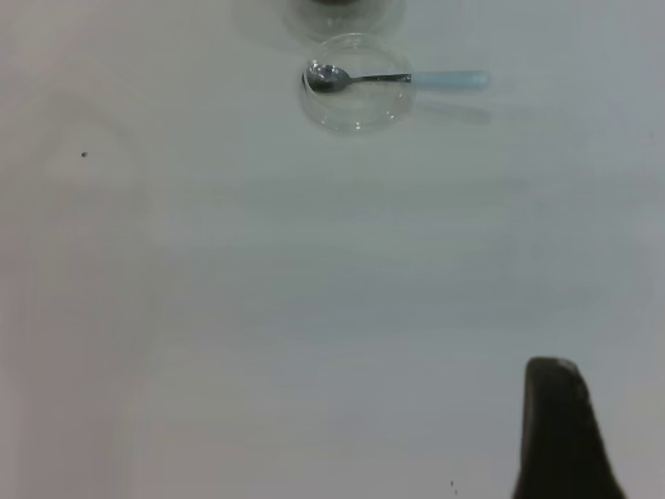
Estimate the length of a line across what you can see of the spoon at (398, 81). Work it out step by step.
True size ≈ 13.6 cm
Edge pixels: (305, 76), (483, 87)
Size in the image = √((483 - 305)² + (87 - 76)²) = 178 px
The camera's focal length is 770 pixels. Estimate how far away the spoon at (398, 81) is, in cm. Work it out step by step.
Depth = focal length × true size / size in the image = 770 × 13.6 / 178 = 58.8 cm
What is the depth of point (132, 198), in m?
0.55
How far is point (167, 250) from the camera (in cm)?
52.6
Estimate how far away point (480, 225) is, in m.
0.53
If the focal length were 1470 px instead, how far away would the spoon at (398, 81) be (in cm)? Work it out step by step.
Depth = focal length × true size / size in the image = 1470 × 13.6 / 178 = 112.3 cm
